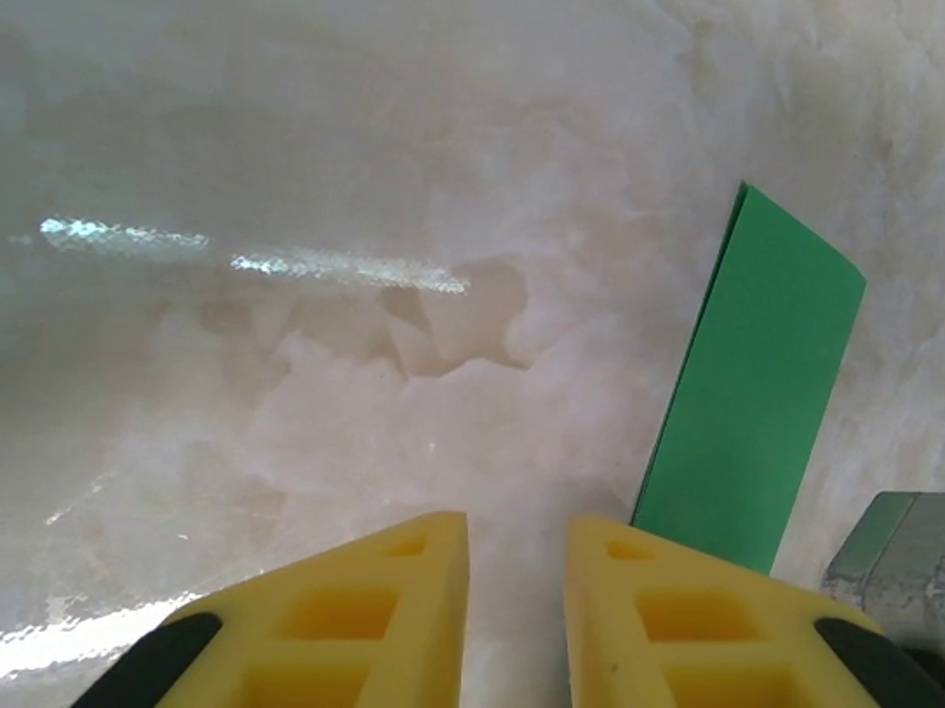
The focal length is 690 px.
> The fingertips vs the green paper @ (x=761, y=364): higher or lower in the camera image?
lower
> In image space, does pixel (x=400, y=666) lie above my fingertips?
no
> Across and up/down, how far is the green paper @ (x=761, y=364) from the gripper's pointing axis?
right: 8.7 cm / down: 5.7 cm
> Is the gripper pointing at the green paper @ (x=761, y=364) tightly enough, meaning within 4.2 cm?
no
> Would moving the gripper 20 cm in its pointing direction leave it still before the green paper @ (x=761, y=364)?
no
